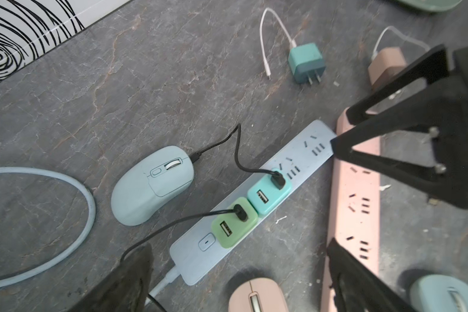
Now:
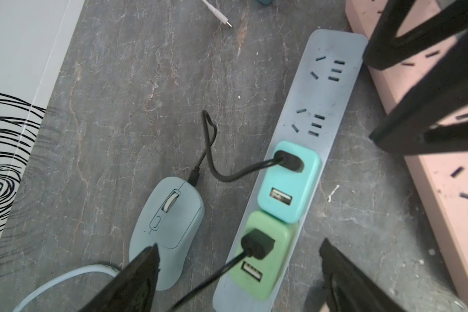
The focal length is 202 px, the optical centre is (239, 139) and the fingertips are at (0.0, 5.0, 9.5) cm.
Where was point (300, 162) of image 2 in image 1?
[283, 183]
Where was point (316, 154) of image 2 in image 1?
[291, 186]
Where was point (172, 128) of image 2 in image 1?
[194, 115]
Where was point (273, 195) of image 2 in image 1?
[258, 193]
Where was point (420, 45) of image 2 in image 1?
[362, 163]
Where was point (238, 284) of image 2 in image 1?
[212, 231]
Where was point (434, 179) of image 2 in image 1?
[338, 236]
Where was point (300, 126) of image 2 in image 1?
[284, 167]
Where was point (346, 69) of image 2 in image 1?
[323, 152]
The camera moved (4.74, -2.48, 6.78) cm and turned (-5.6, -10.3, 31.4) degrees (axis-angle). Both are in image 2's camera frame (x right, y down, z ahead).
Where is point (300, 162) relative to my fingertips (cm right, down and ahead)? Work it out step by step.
Same point in image 1: (283, 183)
Lens distortion: small
With the camera's turn undone = (283, 183) rotated by (5.6, 10.3, -31.4) degrees = (333, 125)
Parallax in y = 125 - 162 = -37 px
Pixels from centre = 125 - 139 = -14 px
Depth = (focal length × move down - pixels from centre × move ahead) / parallax = (202 × (-2.48) - (-14) × 6.78) / (-37) = (-500.96 - (-94.92)) / (-37) = -406.04 / (-37) = 11.0 cm
Right of the camera = (x - centre x) × depth / focal length = (300 - 239) × 11.0 / 202 = 3.3 cm
Down from the camera = (y - centre y) × depth / focal length = (162 - 139) × 11.0 / 202 = 1.3 cm
From the fingertips = (right, down, depth) - fingertips = (3.3, 1.3, 11.0) - (0.0, 5.0, 9.5) = (3.3, -3.7, 1.5) cm
Between the fingers? no
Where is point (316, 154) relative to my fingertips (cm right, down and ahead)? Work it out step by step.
Same point in image 1: (291, 186)
Lens distortion: small, but non-square pixels can throw off triangulation
Depth by eye ≈ 10.9 cm
Right of the camera = (x - centre x) × depth / focal length = (316 - 239) × 10.9 / 202 = 4.2 cm
Down from the camera = (y - centre y) × depth / focal length = (154 - 139) × 10.9 / 202 = 0.8 cm
From the fingertips = (right, down, depth) - fingertips = (4.2, 0.8, 10.9) - (0.0, 5.0, 9.5) = (4.2, -4.2, 1.4) cm
Between the fingers? no
